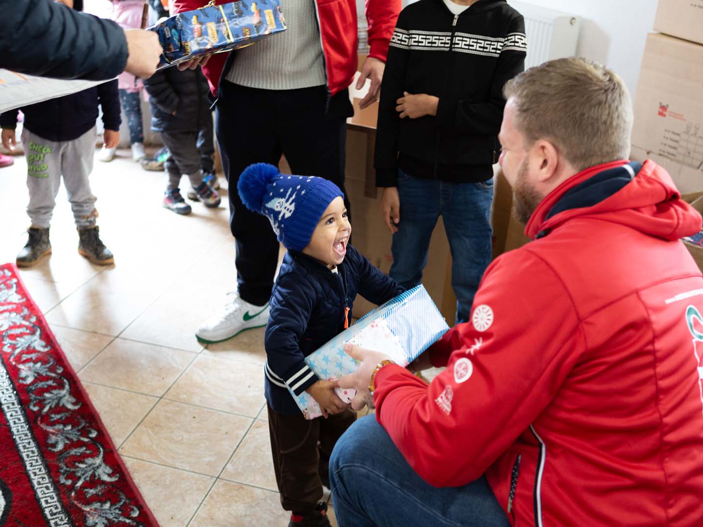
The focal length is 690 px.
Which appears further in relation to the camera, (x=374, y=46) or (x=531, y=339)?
(x=374, y=46)

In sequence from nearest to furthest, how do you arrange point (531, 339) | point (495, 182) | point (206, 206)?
1. point (531, 339)
2. point (495, 182)
3. point (206, 206)

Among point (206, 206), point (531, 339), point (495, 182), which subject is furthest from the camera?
point (206, 206)

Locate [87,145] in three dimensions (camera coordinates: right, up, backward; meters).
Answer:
(-1.06, 0.47, -2.80)

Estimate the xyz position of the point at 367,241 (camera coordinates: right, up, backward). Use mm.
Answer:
(58, 78, -2437)

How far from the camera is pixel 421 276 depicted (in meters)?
2.21

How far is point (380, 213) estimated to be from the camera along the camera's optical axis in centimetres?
235

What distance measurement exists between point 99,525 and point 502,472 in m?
1.04

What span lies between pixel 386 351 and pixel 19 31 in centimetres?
87

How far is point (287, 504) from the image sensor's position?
5.20ft

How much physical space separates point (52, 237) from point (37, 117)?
64cm

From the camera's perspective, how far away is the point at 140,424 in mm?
1997

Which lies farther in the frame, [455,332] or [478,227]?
[478,227]

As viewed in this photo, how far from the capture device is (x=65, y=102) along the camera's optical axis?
2.62 metres

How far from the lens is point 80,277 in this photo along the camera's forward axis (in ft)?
9.07

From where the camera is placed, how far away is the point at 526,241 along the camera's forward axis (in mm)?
2327

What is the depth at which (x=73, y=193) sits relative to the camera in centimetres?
286

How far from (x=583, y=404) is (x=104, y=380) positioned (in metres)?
1.64

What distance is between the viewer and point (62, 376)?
85.7 inches

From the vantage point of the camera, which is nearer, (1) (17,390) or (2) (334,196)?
(2) (334,196)

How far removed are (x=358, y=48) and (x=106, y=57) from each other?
104 cm

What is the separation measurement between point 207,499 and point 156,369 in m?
0.61

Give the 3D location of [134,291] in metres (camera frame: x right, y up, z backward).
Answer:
(-0.84, -0.11, -2.69)
